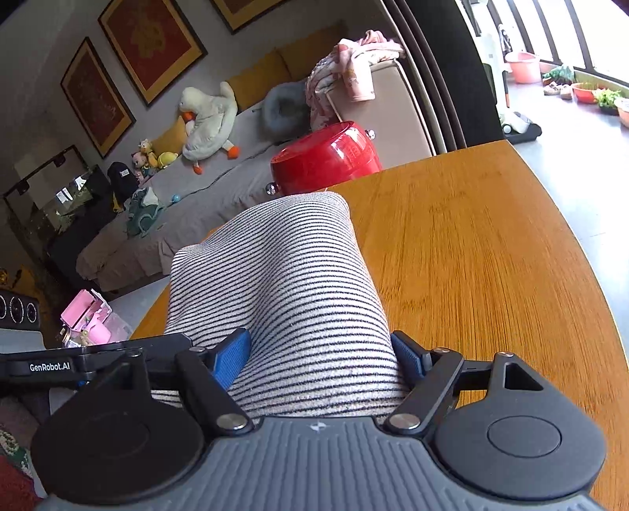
In terms of distance to the camera, which is greater: the surface at (541,145) or the surface at (126,146)?
Answer: the surface at (126,146)
Looking at this photo, would you say the surface at (405,160) is nearer to the camera than the surface at (296,50)?
Answer: yes
I need to know: is the surface at (531,172) over 170mm from the camera?
Answer: yes
Let me know the depth of the surface at (322,234). [mm]
Answer: 156mm
how far away is the surface at (154,291) from the camera in this shot
[mm]
Answer: 853mm
I'm wondering how far the surface at (405,160) is from the surface at (126,146). [mm]
Answer: 2424mm
